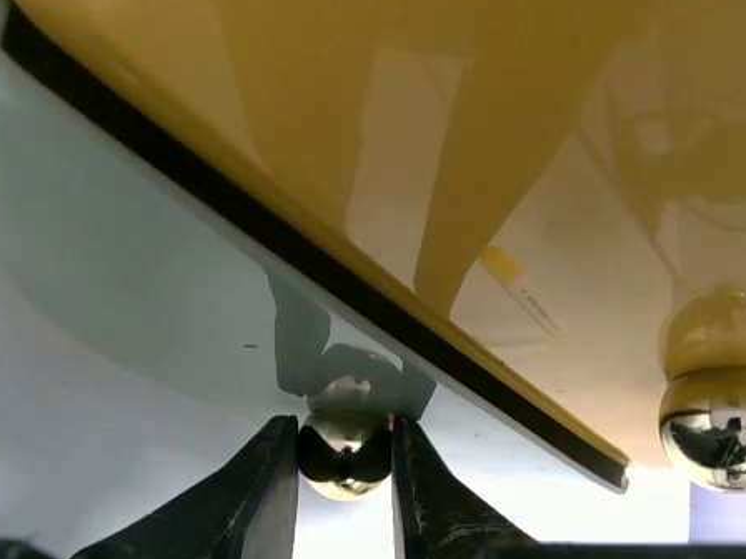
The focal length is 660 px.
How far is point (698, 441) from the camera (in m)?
0.115
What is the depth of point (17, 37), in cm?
6.8
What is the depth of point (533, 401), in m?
0.149
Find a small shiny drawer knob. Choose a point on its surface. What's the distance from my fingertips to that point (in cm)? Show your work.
Where the fingertips would meet: pixel (345, 434), depth ≈ 14.9 cm
Small shiny drawer knob: pixel (735, 425), depth ≈ 11.2 cm
Ahead = object depth - fingertip depth = 11.2 - 14.9 = -3.7 cm
Right of the fingertips ≈ 6.8 cm
Down from the fingertips ≈ -0.6 cm
Distance = √(ahead² + right² + down²) = √((-3.7)² + 6.8² + (-0.6)²) = 7.8 cm
